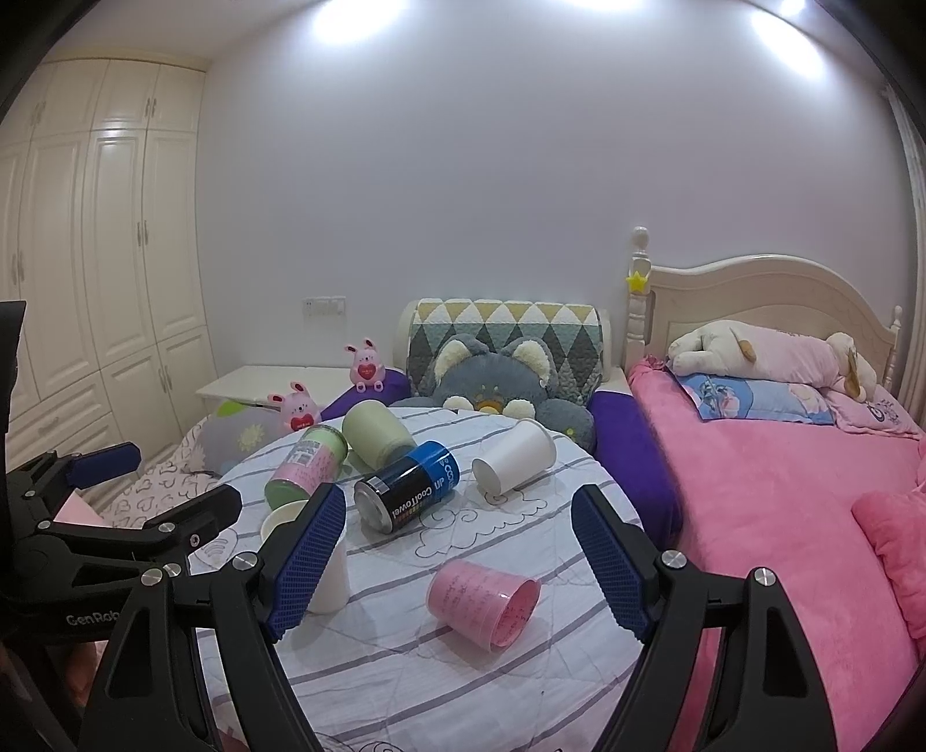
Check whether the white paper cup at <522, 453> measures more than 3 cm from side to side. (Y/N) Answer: Y
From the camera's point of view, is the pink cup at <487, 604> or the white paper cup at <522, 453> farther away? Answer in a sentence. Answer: Of the white paper cup at <522, 453> and the pink cup at <487, 604>, the camera is farther from the white paper cup.
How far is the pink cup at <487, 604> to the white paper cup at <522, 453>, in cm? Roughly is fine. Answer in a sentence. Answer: In the real scene, the pink cup at <487, 604> and the white paper cup at <522, 453> are separated by 22 cm, point to point.
